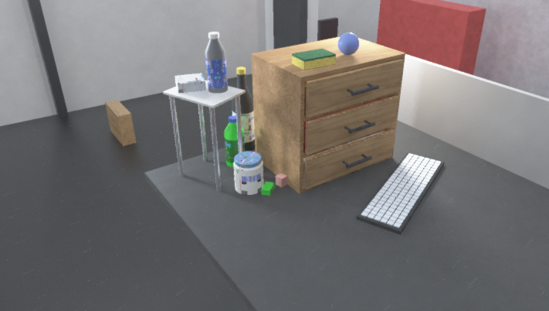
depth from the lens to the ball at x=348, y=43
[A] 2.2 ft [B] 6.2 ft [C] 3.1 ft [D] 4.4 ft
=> [D]
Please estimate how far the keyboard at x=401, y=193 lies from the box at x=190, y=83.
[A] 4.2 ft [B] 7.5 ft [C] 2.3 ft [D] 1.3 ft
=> [C]
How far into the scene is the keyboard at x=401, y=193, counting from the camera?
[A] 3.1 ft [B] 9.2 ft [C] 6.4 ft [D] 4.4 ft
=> [D]
